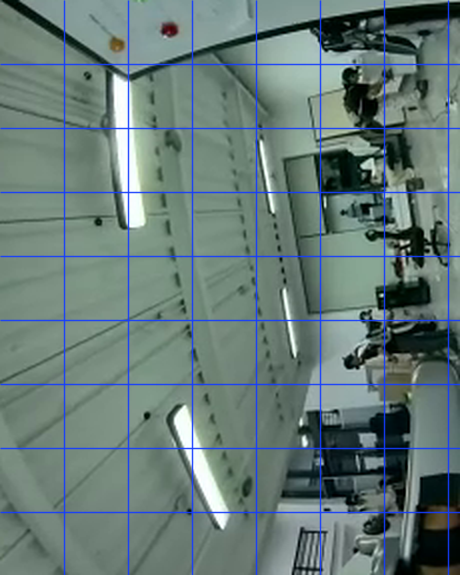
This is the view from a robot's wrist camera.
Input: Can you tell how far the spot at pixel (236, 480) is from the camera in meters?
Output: Its depth is about 3.41 metres.
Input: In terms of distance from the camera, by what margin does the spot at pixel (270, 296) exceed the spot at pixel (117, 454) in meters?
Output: It's 2.47 metres deeper.
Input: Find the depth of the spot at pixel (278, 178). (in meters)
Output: The camera is 4.57 metres from the spot at pixel (278, 178).
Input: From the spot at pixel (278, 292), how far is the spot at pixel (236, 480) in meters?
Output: My estimate is 2.51 metres.
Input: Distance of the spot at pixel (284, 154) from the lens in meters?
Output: It's about 4.47 metres away.
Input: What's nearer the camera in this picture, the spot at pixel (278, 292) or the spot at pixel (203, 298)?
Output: The spot at pixel (203, 298).
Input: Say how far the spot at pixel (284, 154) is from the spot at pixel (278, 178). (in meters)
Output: roughly 0.41 metres
